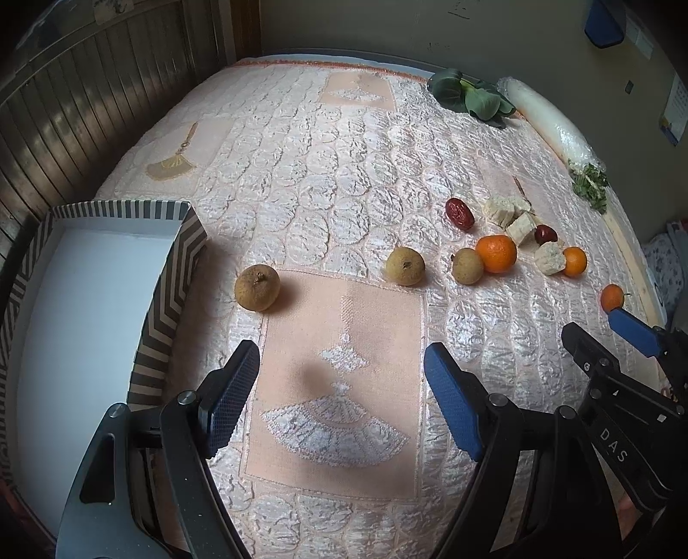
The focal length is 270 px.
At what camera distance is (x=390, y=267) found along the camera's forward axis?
16.2 cm

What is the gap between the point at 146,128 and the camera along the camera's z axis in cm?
29.2

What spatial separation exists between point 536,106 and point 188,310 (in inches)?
23.25

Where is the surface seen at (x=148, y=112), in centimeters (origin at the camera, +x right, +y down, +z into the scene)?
(-32.1, -27.6, 28.0)

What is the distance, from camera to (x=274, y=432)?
0.407 ft

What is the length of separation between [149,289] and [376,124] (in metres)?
0.276

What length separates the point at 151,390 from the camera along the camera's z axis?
0.110 m

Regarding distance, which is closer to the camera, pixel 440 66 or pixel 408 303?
pixel 408 303

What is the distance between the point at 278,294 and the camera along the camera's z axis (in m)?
0.161

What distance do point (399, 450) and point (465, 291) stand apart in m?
0.115

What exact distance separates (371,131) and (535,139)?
0.305 metres

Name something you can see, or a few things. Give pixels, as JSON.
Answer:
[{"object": "box", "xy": [78, 329]}]

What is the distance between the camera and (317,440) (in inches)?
4.89

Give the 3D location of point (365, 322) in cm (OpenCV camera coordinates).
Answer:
(1.3, 2.6, 15.7)

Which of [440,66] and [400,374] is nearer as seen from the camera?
[400,374]

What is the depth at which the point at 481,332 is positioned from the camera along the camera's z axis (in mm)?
160

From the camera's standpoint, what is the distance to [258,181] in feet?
0.665

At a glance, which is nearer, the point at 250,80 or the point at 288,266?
the point at 288,266
